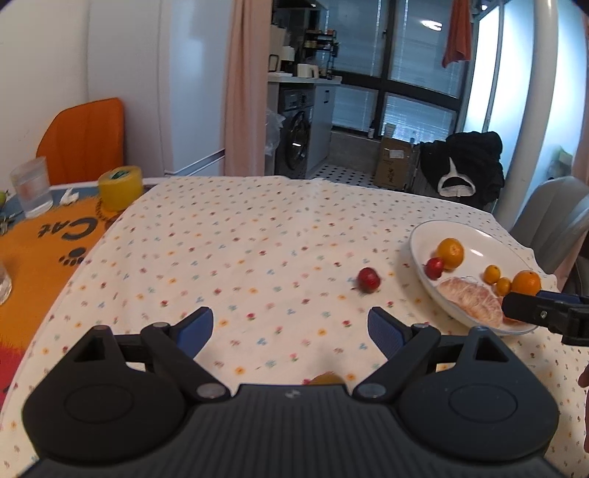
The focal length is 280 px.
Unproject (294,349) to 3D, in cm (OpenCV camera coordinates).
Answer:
(0.2, 8.8, 22.2)

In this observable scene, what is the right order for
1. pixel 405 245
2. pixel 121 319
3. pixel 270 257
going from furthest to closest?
pixel 405 245 → pixel 270 257 → pixel 121 319

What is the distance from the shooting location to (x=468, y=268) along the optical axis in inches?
12.66

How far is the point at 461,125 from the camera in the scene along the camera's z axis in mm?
2041

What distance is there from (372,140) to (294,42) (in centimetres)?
130.4

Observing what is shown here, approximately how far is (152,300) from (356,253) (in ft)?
0.791

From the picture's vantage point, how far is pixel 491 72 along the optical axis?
1255 millimetres

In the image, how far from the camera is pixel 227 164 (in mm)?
1190

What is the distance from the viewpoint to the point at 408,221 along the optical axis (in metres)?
0.426

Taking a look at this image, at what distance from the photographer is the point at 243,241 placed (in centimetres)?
33.7

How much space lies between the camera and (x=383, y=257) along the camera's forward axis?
0.335 meters

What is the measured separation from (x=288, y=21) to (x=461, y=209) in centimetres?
271.9

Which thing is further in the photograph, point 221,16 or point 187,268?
point 221,16

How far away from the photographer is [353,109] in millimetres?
2563

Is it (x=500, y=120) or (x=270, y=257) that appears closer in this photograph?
(x=270, y=257)

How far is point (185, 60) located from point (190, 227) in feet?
2.448

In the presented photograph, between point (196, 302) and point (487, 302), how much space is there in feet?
1.017

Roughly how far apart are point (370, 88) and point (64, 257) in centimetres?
284.8

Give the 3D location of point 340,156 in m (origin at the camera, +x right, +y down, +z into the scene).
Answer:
(0.515, -0.944, 2.769)

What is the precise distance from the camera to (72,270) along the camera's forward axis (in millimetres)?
264

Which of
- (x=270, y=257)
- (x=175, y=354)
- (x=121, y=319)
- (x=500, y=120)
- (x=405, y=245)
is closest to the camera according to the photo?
(x=175, y=354)

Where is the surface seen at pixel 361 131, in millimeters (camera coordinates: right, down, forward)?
(720, -1192, 2616)

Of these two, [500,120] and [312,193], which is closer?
[312,193]
